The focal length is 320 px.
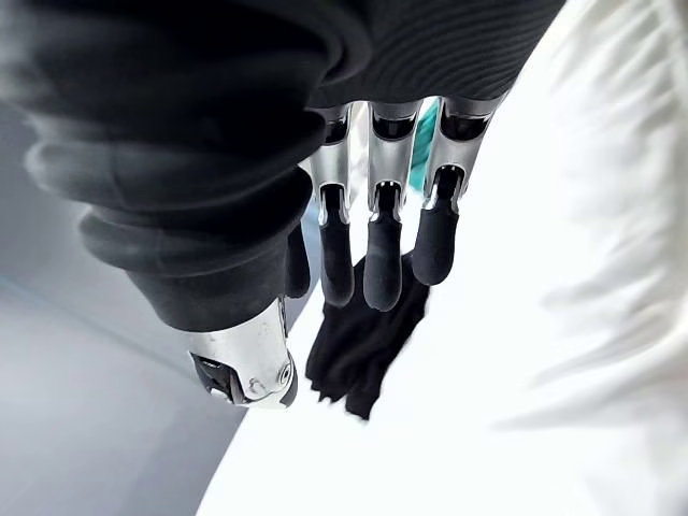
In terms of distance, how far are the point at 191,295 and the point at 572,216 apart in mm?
257

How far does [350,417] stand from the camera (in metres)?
0.335

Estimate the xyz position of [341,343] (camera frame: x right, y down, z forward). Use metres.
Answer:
(0.006, 0.076, 0.338)

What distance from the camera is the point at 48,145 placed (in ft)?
0.139

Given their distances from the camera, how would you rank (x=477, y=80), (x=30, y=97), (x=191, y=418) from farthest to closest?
1. (x=191, y=418)
2. (x=477, y=80)
3. (x=30, y=97)

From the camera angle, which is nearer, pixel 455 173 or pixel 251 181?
pixel 251 181

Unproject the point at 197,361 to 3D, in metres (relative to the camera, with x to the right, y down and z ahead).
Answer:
(-0.033, 0.022, 0.078)

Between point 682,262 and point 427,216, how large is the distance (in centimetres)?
17.7

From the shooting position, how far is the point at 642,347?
16.1 cm

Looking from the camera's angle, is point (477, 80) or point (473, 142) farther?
point (473, 142)

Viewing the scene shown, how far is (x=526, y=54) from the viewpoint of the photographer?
0.207ft

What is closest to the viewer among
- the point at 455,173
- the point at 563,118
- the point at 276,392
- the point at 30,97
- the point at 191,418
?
the point at 30,97

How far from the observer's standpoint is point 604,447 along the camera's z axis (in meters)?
0.142

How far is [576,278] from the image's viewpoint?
0.644 ft

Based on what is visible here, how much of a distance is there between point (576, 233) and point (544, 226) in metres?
0.023

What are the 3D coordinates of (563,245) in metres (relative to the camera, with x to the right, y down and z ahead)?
(0.151, -0.017, 0.215)

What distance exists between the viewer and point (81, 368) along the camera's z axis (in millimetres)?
822

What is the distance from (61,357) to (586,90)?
44.20 inches

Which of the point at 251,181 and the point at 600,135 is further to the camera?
the point at 600,135

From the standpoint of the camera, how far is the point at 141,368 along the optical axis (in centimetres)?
88.4

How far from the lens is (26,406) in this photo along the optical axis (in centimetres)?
75.7

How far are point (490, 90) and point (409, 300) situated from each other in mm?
261

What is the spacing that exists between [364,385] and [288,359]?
24.0 cm
